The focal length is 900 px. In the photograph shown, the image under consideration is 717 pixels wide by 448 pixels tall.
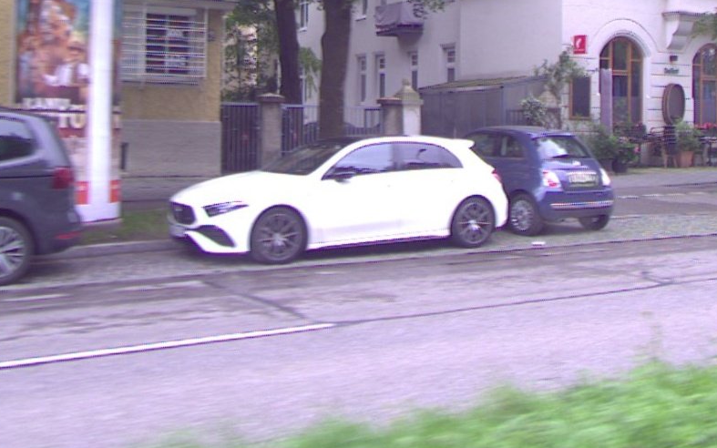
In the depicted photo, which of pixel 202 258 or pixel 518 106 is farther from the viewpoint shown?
pixel 518 106

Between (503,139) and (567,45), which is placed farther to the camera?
(567,45)

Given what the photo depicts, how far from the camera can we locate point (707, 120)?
28.0m

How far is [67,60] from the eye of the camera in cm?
1130

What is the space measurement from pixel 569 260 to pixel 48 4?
702 centimetres

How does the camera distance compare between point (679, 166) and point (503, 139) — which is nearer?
point (503, 139)

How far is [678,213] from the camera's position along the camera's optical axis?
14.7 metres

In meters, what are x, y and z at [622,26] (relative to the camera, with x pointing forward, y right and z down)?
(25.86, 7.83, -5.59)

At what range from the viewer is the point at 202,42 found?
19.6 m

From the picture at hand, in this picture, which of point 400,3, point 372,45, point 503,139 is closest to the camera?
point 503,139

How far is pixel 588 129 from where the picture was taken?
25.4 m

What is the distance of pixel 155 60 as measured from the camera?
62.9ft

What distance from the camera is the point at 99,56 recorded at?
11.6m

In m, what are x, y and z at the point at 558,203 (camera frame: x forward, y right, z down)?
(12.71, 2.85, -0.28)

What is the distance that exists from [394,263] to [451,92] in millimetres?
16218

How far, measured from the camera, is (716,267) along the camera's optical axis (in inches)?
369

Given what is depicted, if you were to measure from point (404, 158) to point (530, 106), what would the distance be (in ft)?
45.5

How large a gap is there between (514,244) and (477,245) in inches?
19.9

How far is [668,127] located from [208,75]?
1398cm

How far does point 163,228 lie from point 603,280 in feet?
20.4

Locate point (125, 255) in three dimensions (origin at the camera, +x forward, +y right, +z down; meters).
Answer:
(10.29, -2.61, 0.33)

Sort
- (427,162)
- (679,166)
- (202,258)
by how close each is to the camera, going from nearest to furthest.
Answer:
(202,258), (427,162), (679,166)

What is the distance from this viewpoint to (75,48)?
37.1 ft
